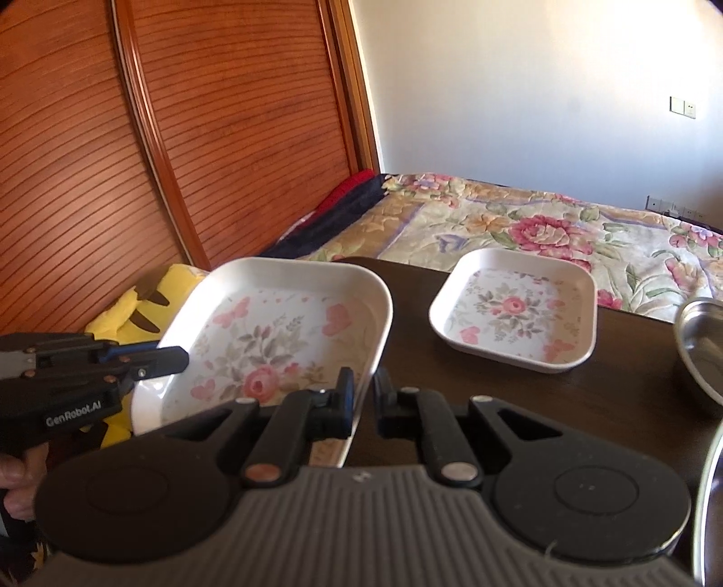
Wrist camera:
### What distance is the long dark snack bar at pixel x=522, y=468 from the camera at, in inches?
This photo doesn't show any long dark snack bar.

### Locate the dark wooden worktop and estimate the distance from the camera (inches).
x=452, y=389, 9.8 inches

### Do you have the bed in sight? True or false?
True

